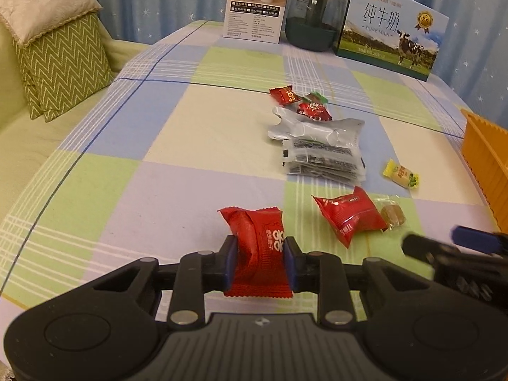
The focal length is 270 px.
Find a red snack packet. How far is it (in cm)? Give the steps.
Position in the image: (260, 232)
Edges: (253, 210), (258, 296)
Size in pixels = √((258 − 253)² + (296 − 210)²) = 86 px
True size ≈ 5.1 cm
Distance = focal length × true size ÷ size in pixels = 270 × 5.1 ÷ 86 = 16.0 cm
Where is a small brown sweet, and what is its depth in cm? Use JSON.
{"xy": [393, 215], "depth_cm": 22.8}
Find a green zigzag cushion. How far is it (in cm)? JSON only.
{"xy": [67, 64], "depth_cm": 75.7}
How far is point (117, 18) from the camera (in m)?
1.000
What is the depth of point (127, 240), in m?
0.187
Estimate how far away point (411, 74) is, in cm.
57.7
